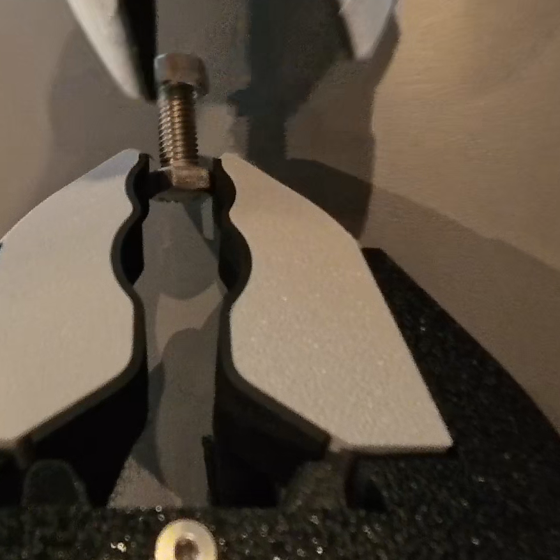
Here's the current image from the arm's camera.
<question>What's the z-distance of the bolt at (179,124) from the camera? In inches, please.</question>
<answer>4.6 in.</answer>
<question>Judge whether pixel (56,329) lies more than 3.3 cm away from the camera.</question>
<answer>Yes.</answer>
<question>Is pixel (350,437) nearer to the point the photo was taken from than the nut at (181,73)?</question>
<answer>Yes.</answer>
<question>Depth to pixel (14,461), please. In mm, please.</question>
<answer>61 mm.</answer>
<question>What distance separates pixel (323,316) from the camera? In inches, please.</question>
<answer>3.4 in.</answer>
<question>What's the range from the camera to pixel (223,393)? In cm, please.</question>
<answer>7.8 cm.</answer>
